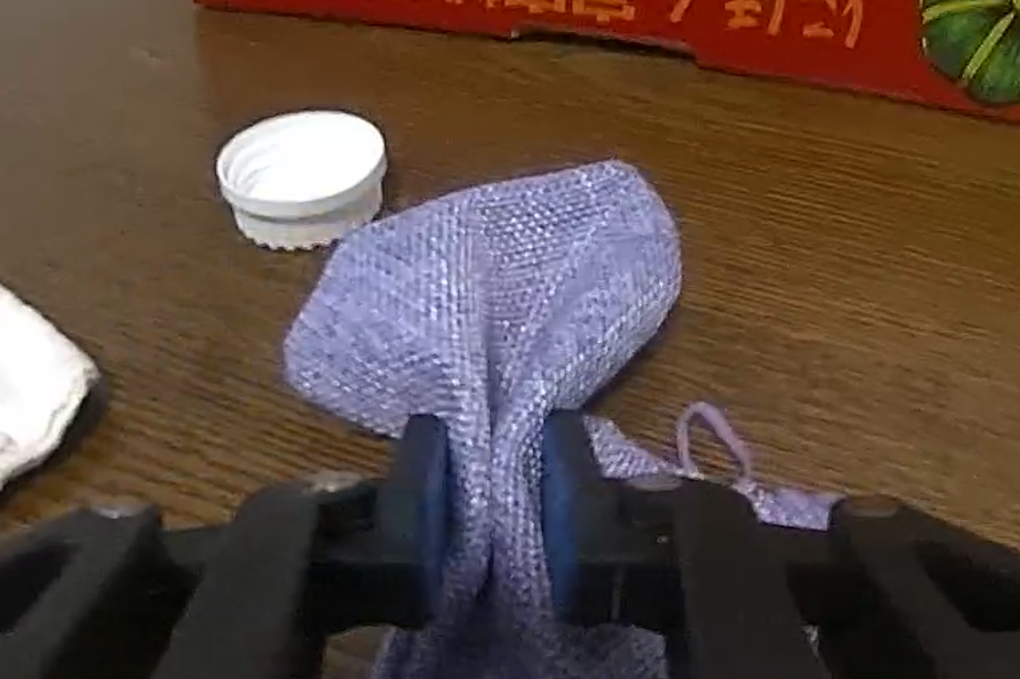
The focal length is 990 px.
Q: Within the frame, could more equal-width items be lined up side by side to the right of the white lid than to its left?
A: yes
Q: Would lifting the white lid straight up in the picture leave it on the left side of the image?
A: yes
